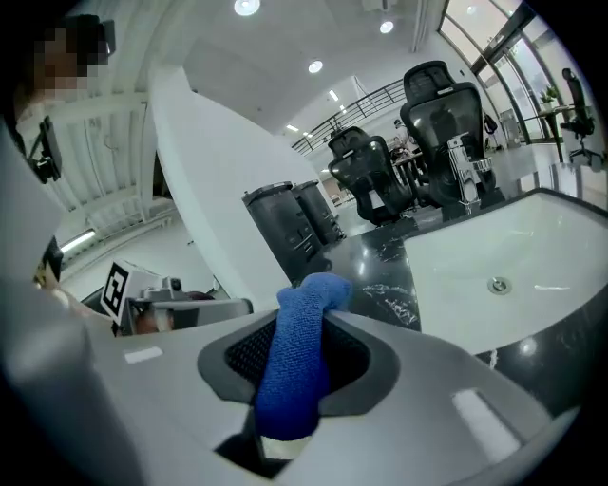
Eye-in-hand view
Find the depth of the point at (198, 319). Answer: 107 millimetres.
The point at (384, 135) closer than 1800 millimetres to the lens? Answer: Nope.
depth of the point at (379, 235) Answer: 384 millimetres.
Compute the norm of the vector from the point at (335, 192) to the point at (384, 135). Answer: 3017 millimetres.
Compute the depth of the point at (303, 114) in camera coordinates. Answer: 4946 millimetres.
